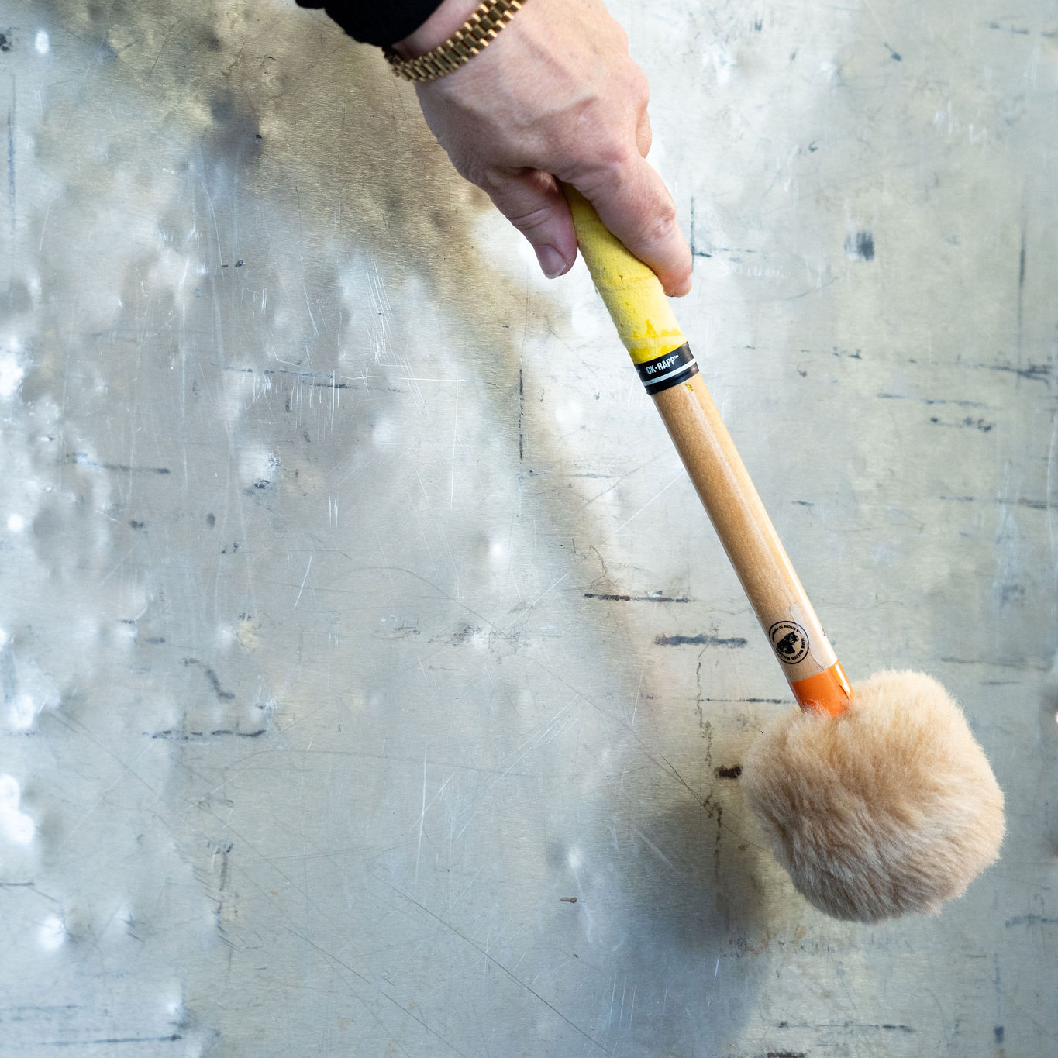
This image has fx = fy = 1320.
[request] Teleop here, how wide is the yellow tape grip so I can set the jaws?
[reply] The width across the yellow tape grip works out to 2.2 cm.
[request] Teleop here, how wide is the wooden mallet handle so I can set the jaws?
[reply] The width across the wooden mallet handle works out to 2.0 cm.
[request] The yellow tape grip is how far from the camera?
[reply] The distance from the camera to the yellow tape grip comes out to 51.1 cm.
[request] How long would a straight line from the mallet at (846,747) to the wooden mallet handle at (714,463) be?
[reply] Between the mallet at (846,747) and the wooden mallet handle at (714,463), the distance is 11.7 cm.
